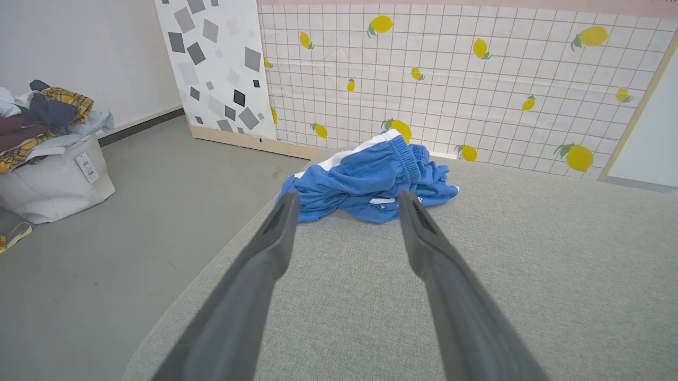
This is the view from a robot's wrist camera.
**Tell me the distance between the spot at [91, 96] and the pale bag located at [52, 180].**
~66.6 cm

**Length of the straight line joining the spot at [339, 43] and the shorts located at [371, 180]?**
~78.8 cm

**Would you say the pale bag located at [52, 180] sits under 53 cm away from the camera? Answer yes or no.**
no

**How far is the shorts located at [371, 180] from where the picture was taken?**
~30.4 cm

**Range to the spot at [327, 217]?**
~35.3 cm

